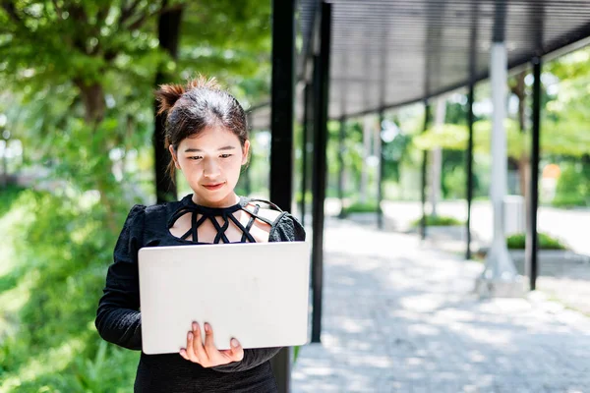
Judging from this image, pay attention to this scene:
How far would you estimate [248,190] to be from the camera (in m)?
21.9

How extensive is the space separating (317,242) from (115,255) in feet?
15.3

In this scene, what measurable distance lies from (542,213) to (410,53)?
18.3 m

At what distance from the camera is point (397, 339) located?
267 inches

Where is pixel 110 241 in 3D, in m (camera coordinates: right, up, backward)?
(-1.50, -0.36, -5.77)

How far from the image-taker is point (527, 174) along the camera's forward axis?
14102 millimetres

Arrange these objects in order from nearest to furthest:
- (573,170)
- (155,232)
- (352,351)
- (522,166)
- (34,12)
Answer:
(155,232) < (352,351) < (34,12) < (522,166) < (573,170)

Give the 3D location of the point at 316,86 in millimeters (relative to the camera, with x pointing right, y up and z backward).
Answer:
(217, 1126, -7301)

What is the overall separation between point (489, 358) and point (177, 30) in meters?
5.21

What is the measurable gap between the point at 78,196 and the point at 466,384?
3.41 m

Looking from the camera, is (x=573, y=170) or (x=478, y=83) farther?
(x=573, y=170)

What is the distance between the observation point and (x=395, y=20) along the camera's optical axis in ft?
24.1

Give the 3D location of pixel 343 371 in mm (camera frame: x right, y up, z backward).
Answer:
(386, -1391, -5637)

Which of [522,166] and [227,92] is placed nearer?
[227,92]

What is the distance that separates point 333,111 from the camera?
2012 centimetres

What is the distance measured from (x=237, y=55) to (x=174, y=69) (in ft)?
11.8

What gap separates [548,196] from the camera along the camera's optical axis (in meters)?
32.5

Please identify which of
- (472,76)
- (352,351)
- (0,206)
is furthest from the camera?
(0,206)

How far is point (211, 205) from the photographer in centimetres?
181

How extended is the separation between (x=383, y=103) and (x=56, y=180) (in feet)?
39.3

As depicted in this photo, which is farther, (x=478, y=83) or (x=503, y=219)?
(x=478, y=83)

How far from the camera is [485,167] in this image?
132ft

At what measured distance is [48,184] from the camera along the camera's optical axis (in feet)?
20.0
